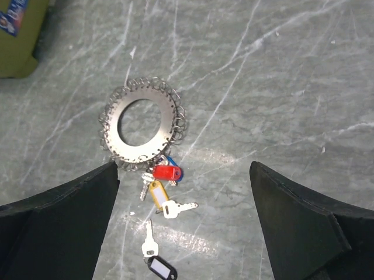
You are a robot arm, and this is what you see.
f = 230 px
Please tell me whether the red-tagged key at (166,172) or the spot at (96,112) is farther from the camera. the spot at (96,112)
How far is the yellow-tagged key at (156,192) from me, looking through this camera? 35.4cm
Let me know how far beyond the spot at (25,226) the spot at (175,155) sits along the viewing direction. 29.3cm
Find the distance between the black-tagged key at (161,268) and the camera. 32.5cm
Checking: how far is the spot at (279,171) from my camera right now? 30.2cm
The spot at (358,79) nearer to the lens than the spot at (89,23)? yes
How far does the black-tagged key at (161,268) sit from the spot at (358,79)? 36.9cm
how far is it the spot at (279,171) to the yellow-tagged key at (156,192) 18.1cm
